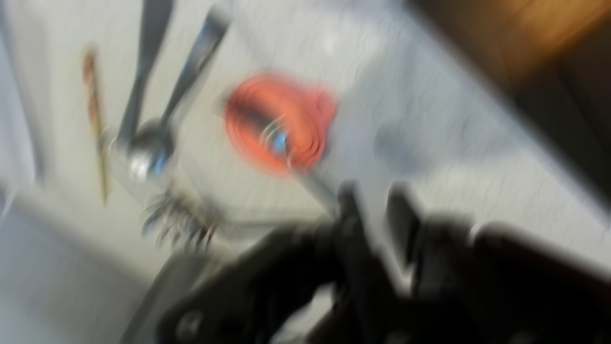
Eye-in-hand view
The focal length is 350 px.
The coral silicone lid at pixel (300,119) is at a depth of 29 cm.
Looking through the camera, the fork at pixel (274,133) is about 30 cm away.
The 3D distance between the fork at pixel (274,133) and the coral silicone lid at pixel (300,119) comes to 3 cm.
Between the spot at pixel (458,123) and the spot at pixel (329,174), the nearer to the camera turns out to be the spot at pixel (458,123).
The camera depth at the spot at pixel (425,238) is 12 cm.
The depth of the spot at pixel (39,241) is 58 cm.
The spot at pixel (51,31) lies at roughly 32 cm from the camera.
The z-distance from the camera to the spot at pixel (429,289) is 11 cm.
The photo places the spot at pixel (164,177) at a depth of 40 cm.
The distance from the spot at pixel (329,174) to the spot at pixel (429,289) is 21 cm.
